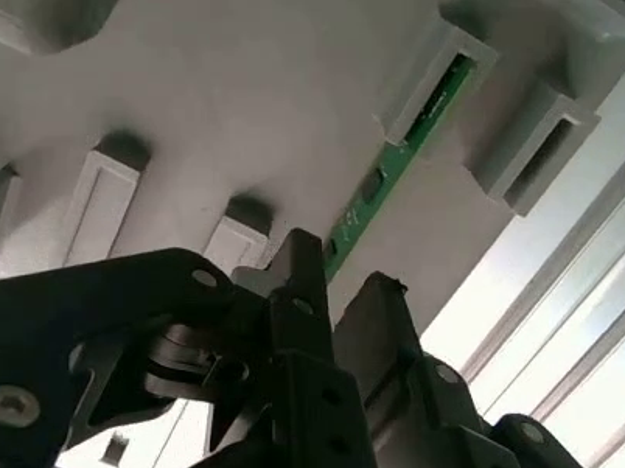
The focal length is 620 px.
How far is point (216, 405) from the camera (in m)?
0.118
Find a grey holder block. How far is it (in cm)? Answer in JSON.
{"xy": [551, 125], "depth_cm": 17.6}
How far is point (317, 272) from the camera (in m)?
0.134
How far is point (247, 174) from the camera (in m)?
0.210
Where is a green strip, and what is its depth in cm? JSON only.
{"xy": [395, 157], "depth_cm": 19.2}
